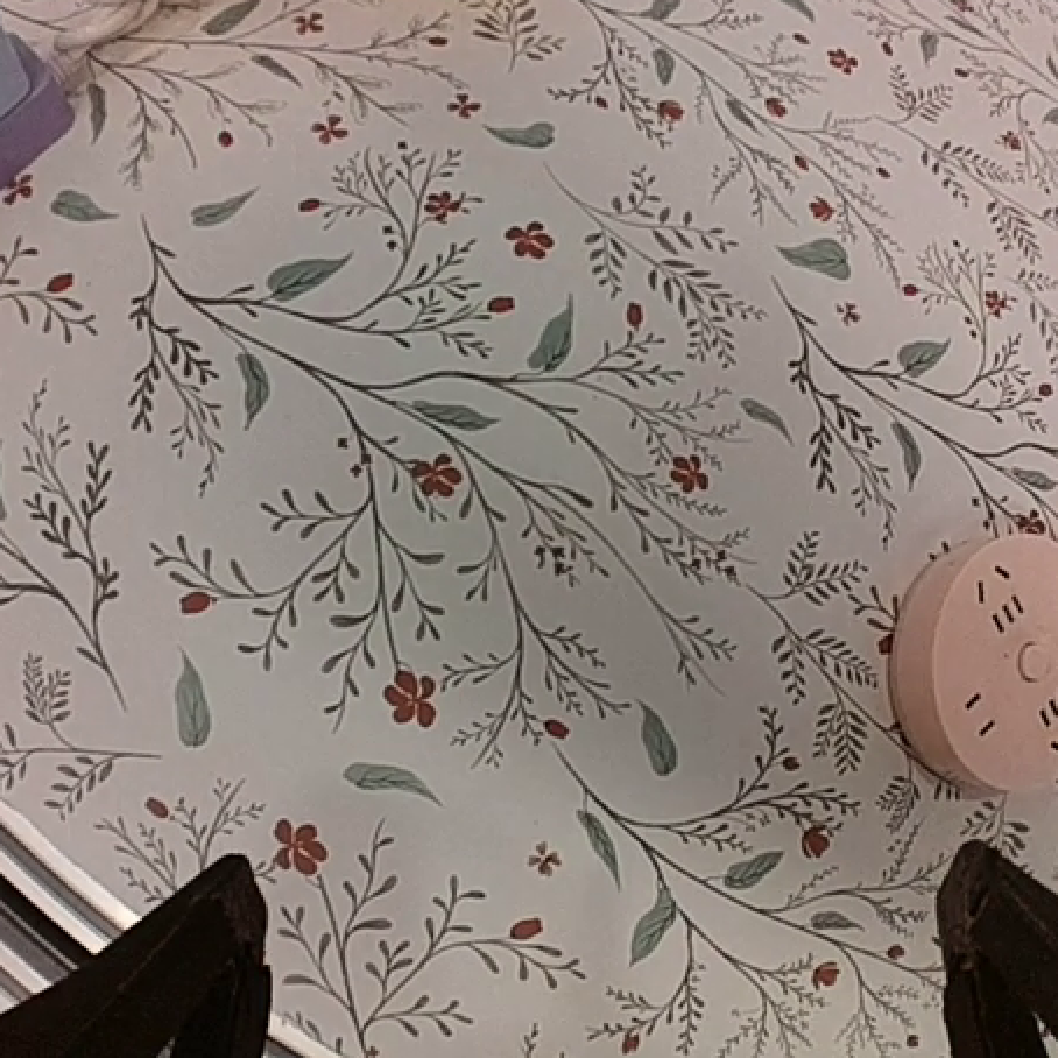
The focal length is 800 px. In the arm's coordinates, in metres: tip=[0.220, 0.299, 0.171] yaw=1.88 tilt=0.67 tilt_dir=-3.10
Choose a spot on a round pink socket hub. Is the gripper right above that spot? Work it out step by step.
Round pink socket hub: pixel (1000, 653)
Spot straight below the gripper: (496, 762)
Gap right in the picture ~ 0.182 m
Gap up in the picture ~ 0.028 m
Picture right, in the arm's axes = (cos(yaw), sin(yaw)) = (cos(1.88), sin(1.88)) = (-0.304, 0.953)
Picture up, in the arm's axes = (-sin(yaw), cos(yaw)) = (-0.953, -0.304)
Move = gap right * picture right + gap up * picture up = 0.182 * (-0.304, 0.953) + 0.028 * (-0.953, -0.304) = (-0.082, 0.165) m
New position = tip + move = (0.220, 0.299) + (-0.082, 0.165) = (0.138, 0.464) m
Distance to move = sqrt((-0.082)**2 + 0.165**2) = 0.184 m
Lined up (within 0.02 m)? 0.184 >= 0.02, so no
